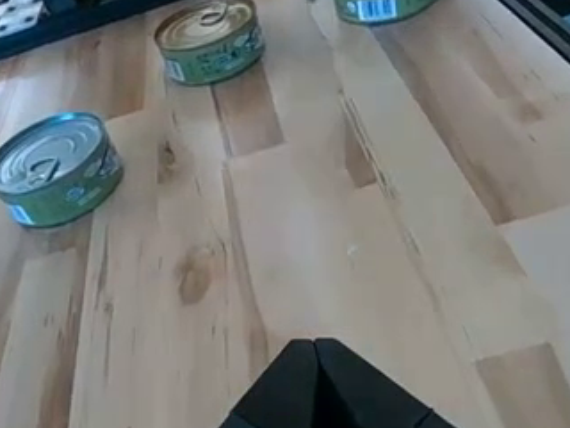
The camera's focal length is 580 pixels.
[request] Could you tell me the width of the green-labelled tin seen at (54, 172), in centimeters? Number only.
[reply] 7.8
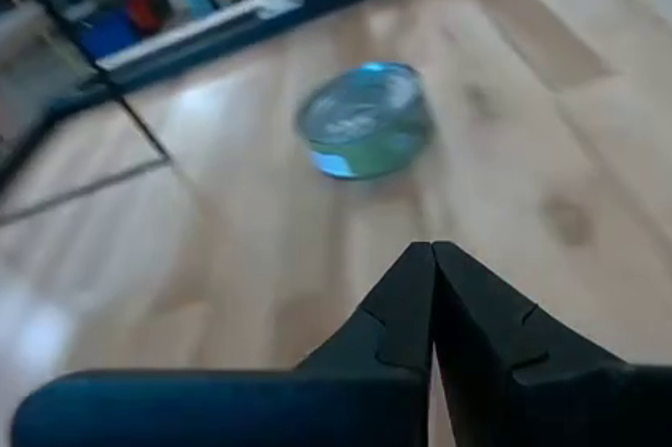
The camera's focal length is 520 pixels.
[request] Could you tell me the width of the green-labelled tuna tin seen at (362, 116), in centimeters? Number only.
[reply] 7.3
